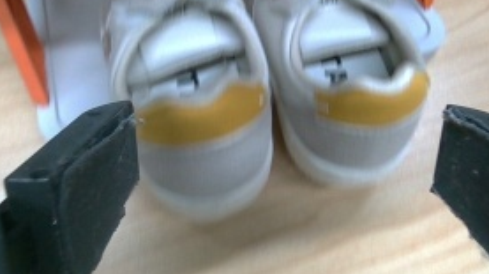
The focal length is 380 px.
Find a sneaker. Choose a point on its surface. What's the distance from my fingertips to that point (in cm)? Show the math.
Where the fingertips would meet: at (281, 126), depth ≈ 11.4 cm
Sneaker: at (182, 45), depth ≈ 15.0 cm
Ahead = object depth - fingertip depth = 15.0 - 11.4 = 3.6 cm
Right of the fingertips ≈ -3.6 cm
Down from the fingertips ≈ -2.9 cm
Distance = √(ahead² + right² + down²) = √(3.6² + (-3.6)² + (-2.9)²) = 5.9 cm
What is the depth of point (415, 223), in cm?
18.8
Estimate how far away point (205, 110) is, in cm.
11.2
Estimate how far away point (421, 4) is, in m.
0.245
